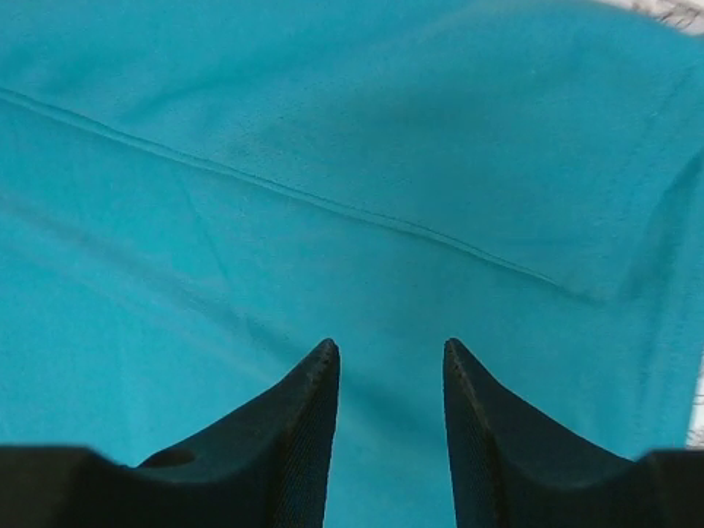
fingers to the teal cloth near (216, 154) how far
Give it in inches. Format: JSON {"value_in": 4.0}
